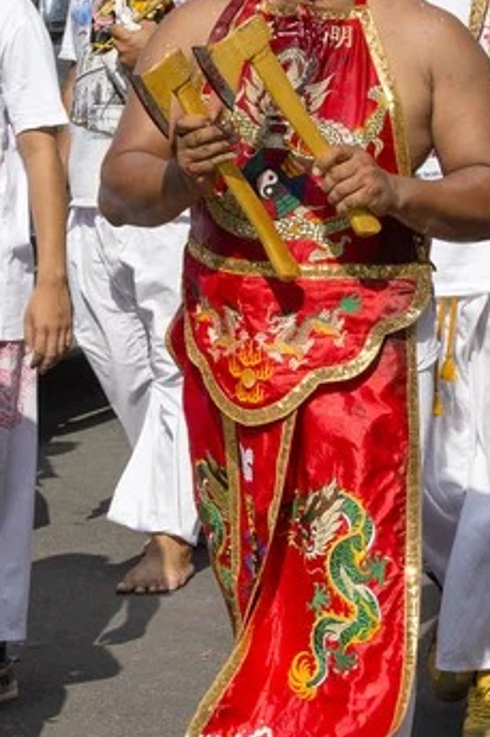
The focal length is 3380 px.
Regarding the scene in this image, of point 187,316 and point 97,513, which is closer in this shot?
point 187,316

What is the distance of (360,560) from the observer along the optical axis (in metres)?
6.26

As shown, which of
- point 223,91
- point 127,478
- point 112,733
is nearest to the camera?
point 223,91

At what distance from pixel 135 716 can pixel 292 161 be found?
8.32 feet

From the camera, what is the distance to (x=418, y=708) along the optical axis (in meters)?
8.52

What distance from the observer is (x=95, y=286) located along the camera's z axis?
10.6m

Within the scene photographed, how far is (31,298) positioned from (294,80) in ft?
6.80

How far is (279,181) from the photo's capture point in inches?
246

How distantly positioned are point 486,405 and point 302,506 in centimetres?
191

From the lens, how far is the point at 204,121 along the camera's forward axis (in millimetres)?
5902

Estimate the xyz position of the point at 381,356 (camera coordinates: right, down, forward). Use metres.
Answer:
(0.25, -0.02, 6.28)

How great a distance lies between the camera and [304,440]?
6.29 meters

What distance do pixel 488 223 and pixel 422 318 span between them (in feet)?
1.41

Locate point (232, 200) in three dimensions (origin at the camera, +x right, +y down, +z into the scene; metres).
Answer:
(-0.02, -0.31, 6.28)

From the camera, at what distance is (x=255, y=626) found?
637cm

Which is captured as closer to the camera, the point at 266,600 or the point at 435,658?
the point at 266,600

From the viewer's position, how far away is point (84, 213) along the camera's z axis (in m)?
10.6

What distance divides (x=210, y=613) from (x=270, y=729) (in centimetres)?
347

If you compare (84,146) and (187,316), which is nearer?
(187,316)

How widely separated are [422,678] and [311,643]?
8.62ft

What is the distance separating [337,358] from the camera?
623 centimetres

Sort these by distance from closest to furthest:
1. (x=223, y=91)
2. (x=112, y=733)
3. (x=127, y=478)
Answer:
(x=223, y=91), (x=112, y=733), (x=127, y=478)

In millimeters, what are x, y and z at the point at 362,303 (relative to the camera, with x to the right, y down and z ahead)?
(217, -121, 6252)
